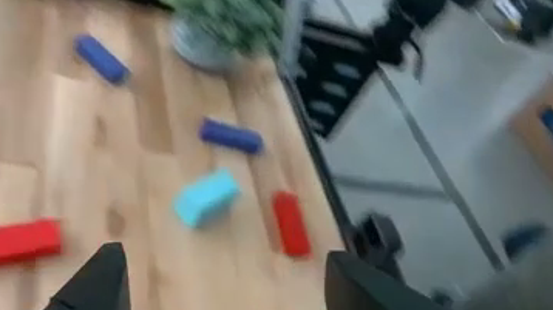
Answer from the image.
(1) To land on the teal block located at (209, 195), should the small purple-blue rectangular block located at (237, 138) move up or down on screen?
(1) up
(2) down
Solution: (2) down
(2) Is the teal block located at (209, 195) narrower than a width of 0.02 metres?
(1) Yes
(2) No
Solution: (2) No
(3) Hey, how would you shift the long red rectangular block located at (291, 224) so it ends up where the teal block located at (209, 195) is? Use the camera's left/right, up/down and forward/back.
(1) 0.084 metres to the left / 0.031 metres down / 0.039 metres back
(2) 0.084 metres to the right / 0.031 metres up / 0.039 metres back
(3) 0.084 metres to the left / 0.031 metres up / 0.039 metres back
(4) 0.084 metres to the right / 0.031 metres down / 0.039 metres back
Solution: (3) 0.084 metres to the left / 0.031 metres up / 0.039 metres back
